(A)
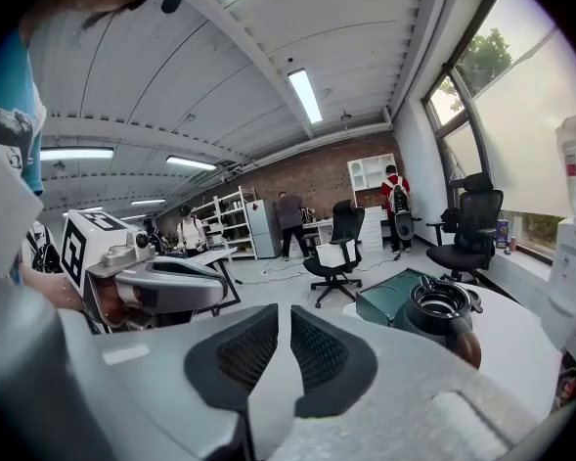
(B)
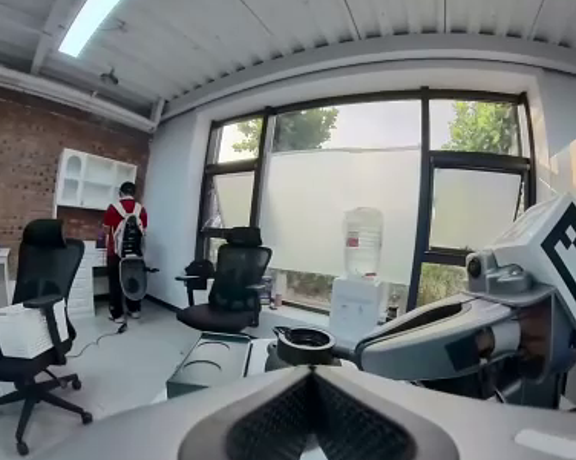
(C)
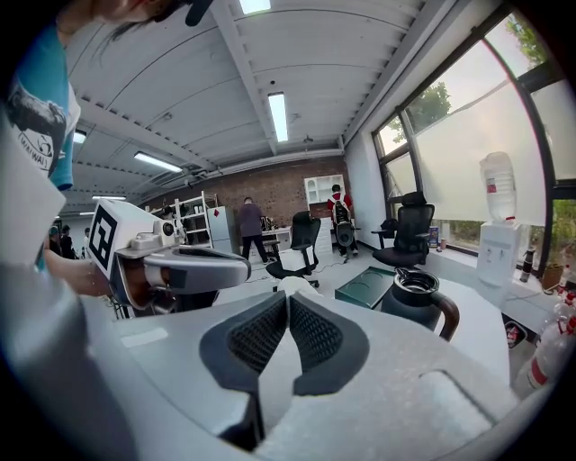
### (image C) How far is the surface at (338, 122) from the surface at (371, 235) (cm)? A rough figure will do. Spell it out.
two hundred fifty-two centimetres

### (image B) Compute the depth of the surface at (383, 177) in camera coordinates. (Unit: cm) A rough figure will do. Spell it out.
one hundred ninety-three centimetres

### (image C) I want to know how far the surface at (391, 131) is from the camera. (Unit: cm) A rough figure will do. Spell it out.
one hundred eighty-three centimetres

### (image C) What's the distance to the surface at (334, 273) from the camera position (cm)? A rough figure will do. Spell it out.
two hundred seven centimetres

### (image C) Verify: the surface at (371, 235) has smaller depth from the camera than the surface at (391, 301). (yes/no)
no

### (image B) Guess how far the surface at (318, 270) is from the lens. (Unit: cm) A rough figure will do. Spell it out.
two hundred nineteen centimetres

